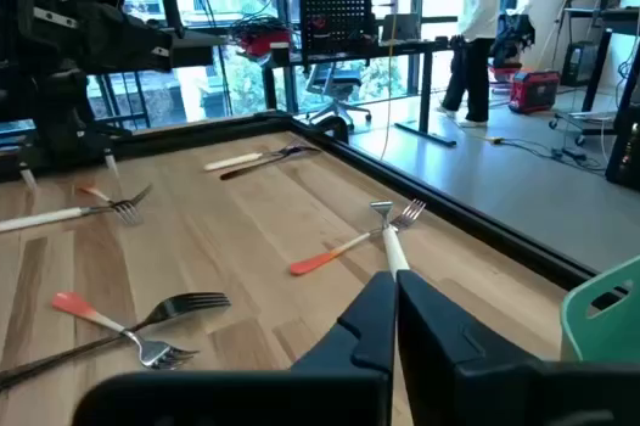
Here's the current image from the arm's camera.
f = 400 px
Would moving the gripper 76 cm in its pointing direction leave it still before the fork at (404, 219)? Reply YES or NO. NO.
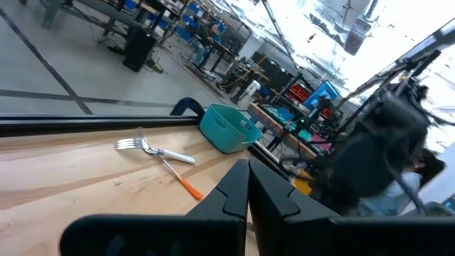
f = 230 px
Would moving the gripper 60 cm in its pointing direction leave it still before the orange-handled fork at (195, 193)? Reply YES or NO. NO.
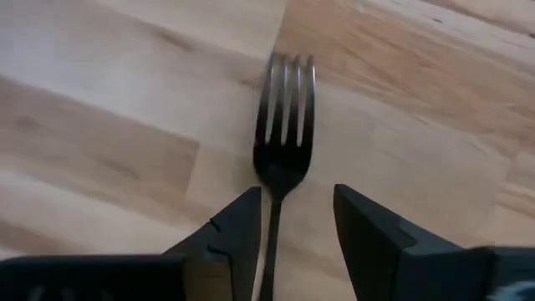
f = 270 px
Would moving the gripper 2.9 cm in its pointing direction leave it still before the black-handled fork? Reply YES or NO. NO.
